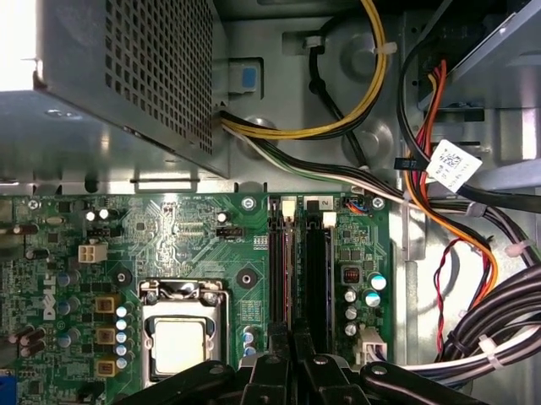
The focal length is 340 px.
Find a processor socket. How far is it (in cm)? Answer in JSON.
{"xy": [184, 311], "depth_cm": 18.9}
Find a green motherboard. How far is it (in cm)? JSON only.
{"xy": [89, 261], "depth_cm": 18.8}
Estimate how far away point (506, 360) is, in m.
0.115
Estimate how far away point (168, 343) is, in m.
0.188
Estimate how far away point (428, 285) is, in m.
0.194
